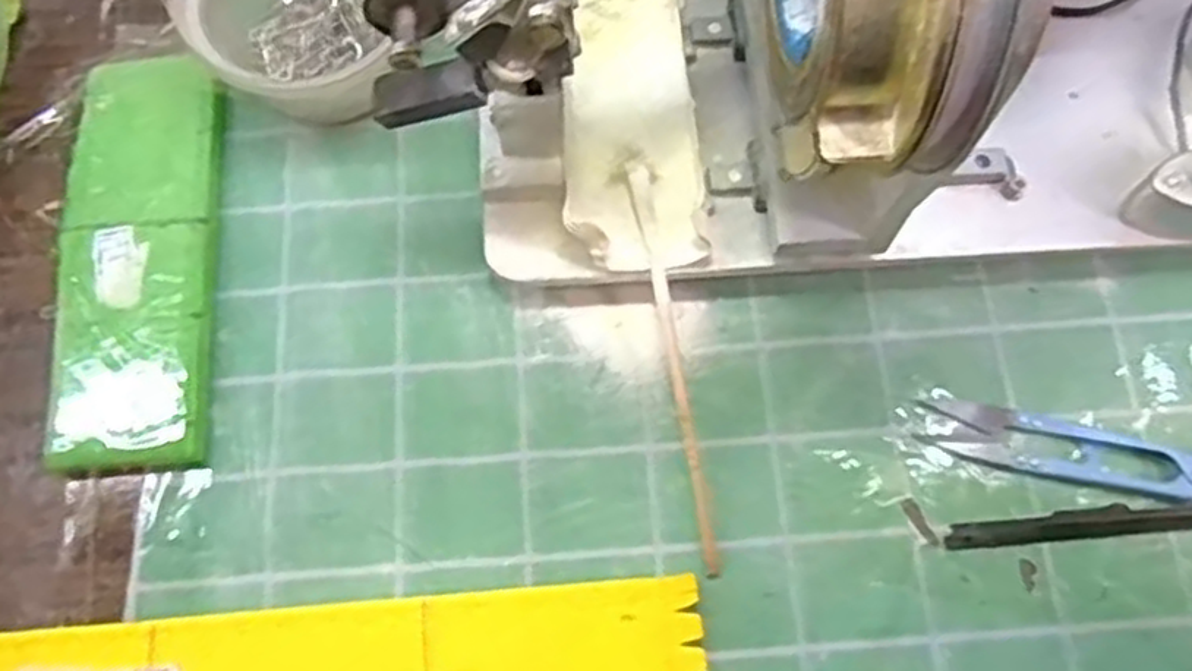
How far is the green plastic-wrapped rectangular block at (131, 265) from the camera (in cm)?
38.4
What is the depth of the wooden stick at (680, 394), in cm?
35.9
